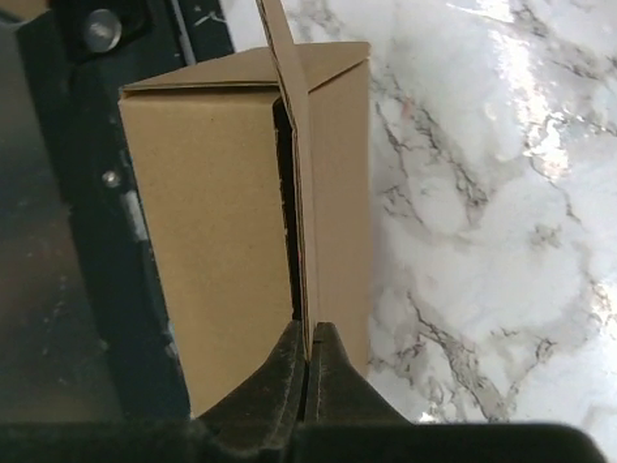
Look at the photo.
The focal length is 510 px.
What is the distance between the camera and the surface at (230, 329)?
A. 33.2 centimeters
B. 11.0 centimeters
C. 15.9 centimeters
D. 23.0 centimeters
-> C
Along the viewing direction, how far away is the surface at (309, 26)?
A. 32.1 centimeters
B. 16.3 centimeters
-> A
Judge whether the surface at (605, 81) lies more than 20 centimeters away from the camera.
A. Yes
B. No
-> A
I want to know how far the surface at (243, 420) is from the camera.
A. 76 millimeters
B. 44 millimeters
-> A
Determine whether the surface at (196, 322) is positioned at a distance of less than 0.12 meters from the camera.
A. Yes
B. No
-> B
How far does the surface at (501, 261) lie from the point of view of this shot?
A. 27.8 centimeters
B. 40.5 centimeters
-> A
